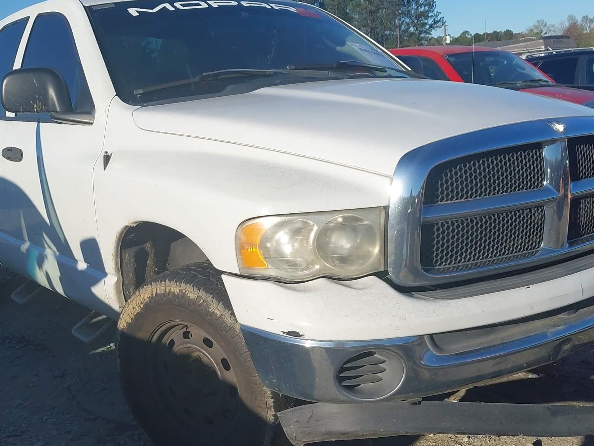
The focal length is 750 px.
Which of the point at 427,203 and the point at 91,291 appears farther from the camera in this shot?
the point at 91,291

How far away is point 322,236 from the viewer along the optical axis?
2437 millimetres

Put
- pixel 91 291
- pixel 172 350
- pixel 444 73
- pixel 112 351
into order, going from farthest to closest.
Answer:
pixel 444 73 → pixel 112 351 → pixel 91 291 → pixel 172 350

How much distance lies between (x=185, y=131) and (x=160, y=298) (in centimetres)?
67

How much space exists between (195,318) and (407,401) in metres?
0.84

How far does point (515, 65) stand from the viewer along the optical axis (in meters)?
9.58

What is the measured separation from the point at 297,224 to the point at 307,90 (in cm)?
106

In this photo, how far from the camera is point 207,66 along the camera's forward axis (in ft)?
12.1

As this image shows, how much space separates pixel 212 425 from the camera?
2.97 metres

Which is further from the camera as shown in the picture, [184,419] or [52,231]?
[52,231]

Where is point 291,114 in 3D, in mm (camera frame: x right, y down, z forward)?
(-21, -418, 2926)

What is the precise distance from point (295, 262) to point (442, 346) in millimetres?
547

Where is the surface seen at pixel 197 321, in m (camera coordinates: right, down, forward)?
(-0.37, 0.37, 2.78)

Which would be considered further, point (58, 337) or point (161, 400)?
point (58, 337)

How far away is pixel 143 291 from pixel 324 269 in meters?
0.92

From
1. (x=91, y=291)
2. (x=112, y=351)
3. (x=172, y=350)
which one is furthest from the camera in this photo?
(x=112, y=351)

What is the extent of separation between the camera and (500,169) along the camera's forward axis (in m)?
2.61

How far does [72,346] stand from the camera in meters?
4.96

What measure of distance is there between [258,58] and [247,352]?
5.85 feet

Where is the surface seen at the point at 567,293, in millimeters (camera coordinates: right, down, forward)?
(940, 246, 2619)

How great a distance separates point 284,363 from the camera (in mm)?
2403

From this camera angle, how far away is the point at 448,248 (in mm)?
2511

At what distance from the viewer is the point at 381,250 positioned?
7.90ft
